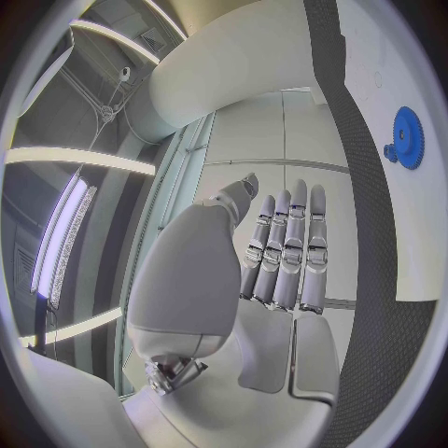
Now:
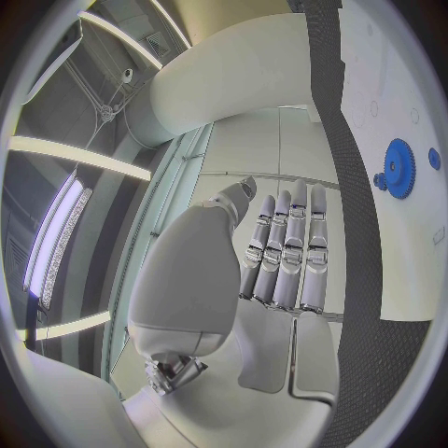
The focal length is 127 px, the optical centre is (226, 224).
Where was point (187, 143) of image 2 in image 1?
[189, 135]
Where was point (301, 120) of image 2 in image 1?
[305, 103]
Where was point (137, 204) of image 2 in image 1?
[143, 200]
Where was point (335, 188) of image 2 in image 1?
[343, 171]
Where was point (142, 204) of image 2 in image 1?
[148, 200]
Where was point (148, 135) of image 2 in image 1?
[151, 131]
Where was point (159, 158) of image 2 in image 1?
[162, 152]
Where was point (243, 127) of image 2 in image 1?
[245, 114]
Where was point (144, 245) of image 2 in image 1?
[152, 239]
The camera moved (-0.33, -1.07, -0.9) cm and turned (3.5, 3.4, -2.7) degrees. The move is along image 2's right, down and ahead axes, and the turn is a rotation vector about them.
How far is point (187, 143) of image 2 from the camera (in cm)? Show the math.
Match in image 1: (189, 135)
Lens distortion: too large to triangulate
Estimated depth ≈ 214.5 cm
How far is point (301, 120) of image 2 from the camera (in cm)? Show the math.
Match in image 1: (305, 103)
Lens distortion: too large to triangulate
Estimated depth ≈ 119.2 cm
